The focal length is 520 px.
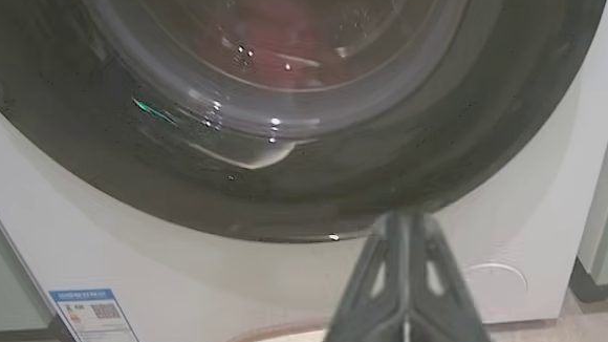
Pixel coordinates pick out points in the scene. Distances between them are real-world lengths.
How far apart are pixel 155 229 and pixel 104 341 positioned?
221mm

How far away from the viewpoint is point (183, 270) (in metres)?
0.593

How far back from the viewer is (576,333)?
0.628 m

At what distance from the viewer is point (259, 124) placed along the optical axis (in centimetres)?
49.5

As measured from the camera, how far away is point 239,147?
0.483 meters

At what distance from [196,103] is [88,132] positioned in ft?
0.284

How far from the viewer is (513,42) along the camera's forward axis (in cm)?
37.9

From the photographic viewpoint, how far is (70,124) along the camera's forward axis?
459 millimetres

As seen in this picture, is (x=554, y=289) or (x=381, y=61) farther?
(x=554, y=289)

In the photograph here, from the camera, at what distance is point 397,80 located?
45.4 centimetres

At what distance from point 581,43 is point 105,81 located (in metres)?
0.378

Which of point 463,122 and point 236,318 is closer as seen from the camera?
point 463,122

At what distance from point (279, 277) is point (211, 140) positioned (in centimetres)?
19.1

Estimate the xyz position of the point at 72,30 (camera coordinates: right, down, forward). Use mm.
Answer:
(-171, -106, 432)

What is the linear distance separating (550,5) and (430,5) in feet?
0.319

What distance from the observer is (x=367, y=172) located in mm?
464

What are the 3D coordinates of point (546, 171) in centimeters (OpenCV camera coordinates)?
(23.8, 0.1, 47.7)

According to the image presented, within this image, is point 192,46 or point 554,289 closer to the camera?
point 192,46

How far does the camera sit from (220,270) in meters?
0.590

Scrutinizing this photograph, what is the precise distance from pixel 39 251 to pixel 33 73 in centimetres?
23.1

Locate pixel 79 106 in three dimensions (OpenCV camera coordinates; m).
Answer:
(-0.173, -0.051, 0.453)
